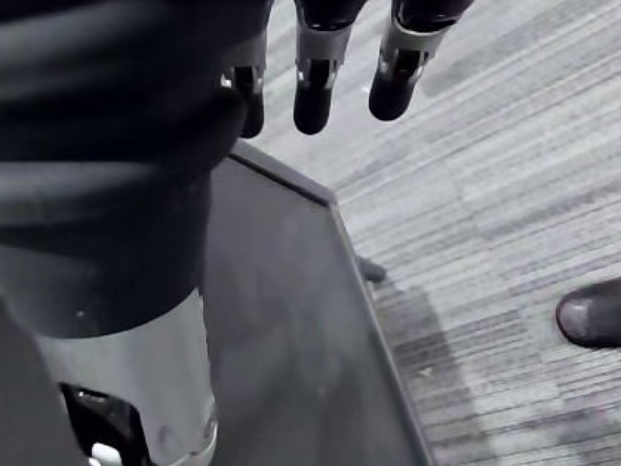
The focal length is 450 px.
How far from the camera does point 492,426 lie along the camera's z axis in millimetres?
579

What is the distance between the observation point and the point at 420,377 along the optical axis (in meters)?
0.62

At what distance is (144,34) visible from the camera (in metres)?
0.04

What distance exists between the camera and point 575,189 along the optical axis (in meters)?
0.57

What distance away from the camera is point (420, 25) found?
0.409 feet

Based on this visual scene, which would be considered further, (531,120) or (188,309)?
(531,120)

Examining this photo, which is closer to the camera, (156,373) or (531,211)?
(156,373)

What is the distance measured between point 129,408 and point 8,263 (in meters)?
0.03

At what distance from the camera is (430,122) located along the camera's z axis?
660mm

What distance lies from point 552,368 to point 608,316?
0.08 m

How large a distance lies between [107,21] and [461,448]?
0.65 metres

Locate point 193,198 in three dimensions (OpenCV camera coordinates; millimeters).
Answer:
(-16, -5, 58)

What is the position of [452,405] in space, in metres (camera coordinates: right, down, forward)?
(0.175, 0.216, 0.601)

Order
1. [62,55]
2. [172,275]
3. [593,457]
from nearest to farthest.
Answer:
[62,55], [172,275], [593,457]

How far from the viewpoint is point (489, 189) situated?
0.61 meters

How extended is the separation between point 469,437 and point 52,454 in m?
0.57

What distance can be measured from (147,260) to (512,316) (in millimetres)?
602

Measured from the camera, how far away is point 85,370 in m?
0.06

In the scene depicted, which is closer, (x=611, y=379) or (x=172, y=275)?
(x=172, y=275)

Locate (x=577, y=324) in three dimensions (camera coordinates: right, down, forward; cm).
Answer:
(29.4, 10.1, 55.2)

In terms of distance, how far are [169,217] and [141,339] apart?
0.066ft

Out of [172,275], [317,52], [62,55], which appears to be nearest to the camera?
[62,55]

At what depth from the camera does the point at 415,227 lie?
0.65 metres
